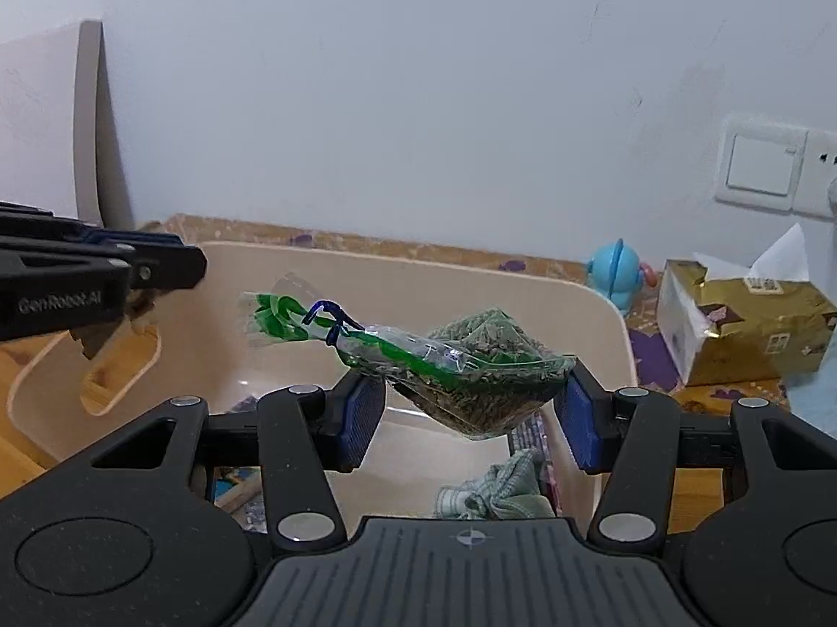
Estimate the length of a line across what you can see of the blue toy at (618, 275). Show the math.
Physical span ≈ 5.3 cm
Edge pixels: (595, 253), (637, 294)
Span in the image = √((637 − 595)² + (294 − 253)²) = 59 px
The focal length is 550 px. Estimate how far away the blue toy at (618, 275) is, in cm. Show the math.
Depth = focal length × physical span / span in the image = 550 × 5.3 / 59 = 49.4 cm
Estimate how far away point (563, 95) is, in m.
0.511
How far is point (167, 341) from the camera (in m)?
0.329
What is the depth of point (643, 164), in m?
0.521
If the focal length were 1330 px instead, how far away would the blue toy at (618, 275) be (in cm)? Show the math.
Depth = focal length × physical span / span in the image = 1330 × 5.3 / 59 = 119.5 cm
